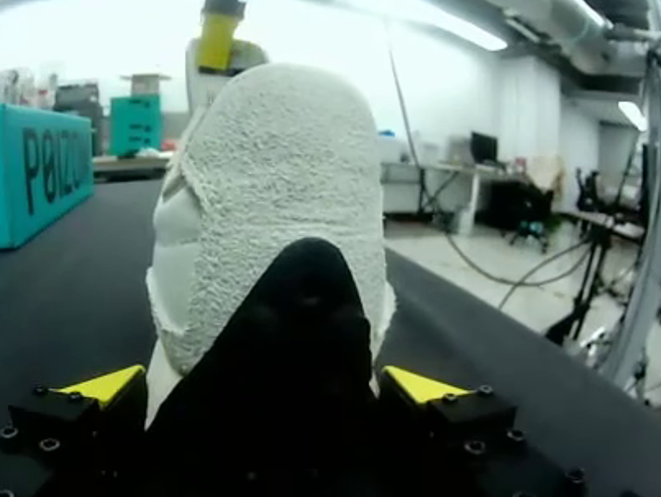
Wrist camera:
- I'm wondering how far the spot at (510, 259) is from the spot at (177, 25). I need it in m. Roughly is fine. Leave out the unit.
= 3.75
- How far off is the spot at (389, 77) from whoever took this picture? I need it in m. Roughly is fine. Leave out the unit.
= 3.43
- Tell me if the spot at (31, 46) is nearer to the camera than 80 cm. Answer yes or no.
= No
